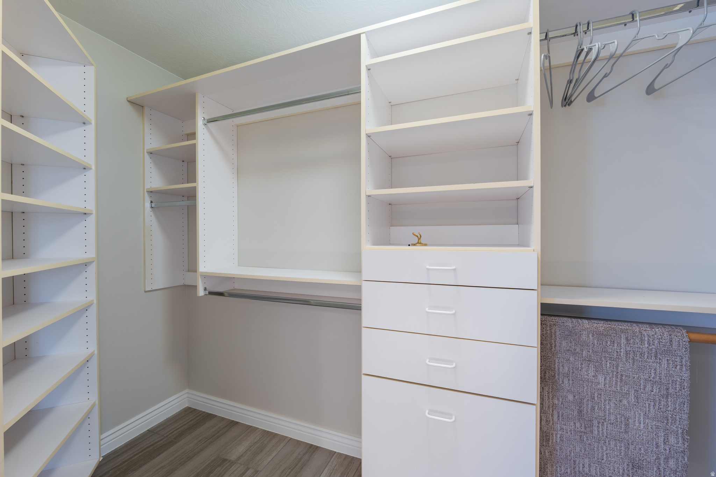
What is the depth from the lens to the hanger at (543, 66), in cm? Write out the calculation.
Opposite edges: (546, 30), (552, 108)
Real span across the view ≈ 30.2 cm
Span in the image = √((552 − 546)² + (108 − 30)²) = 78 px
Focal length ≈ 280 px
Distance = focal length × real span / span in the image = 280 × 30.2 / 78 = 108.4 cm
